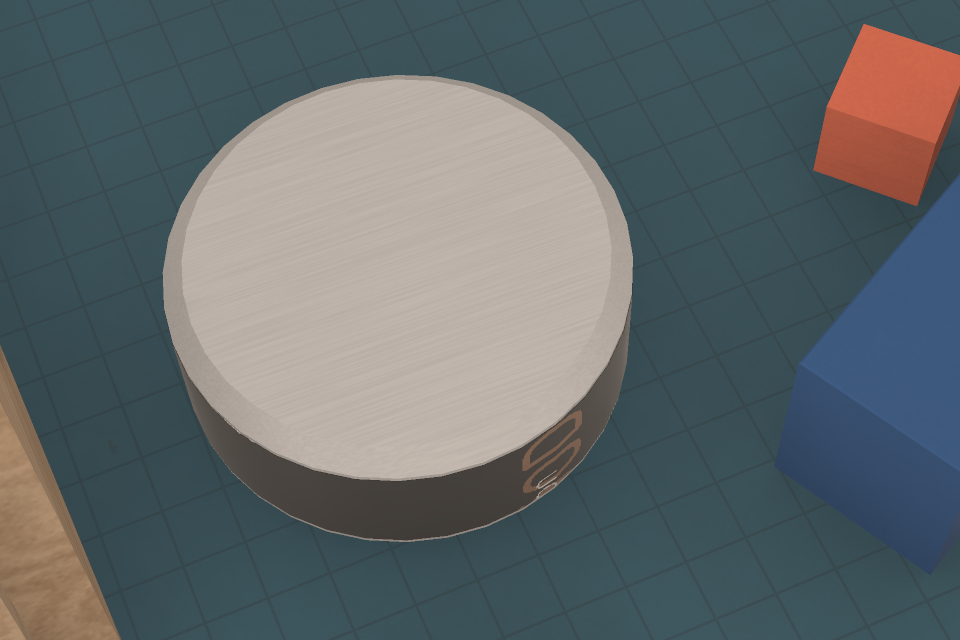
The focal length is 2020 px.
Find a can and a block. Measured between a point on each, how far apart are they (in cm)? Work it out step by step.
Can: pixel (401, 306), depth ≈ 35.6 cm
Block: pixel (889, 114), depth ≈ 39.0 cm
Gap in the image plane ≈ 10.0 cm
Depth gap = 39.0 - 35.6 = 3.4 cm
Straight-line distance = sqrt(gap in the image plane^2 + depth gap^2) = sqrt(10.0^2 + 3.4^2) = 10.6 cm
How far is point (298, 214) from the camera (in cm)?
36.7
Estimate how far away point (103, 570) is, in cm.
37.1
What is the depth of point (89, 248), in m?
0.405
